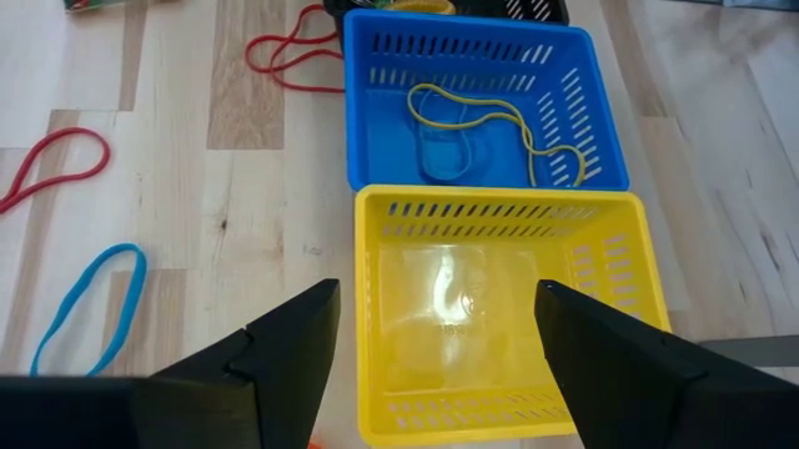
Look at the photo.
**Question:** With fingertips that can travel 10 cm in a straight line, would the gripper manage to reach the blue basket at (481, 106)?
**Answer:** no

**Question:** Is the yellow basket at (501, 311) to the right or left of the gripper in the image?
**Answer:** right

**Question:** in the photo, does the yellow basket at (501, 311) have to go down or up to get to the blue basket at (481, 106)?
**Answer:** up

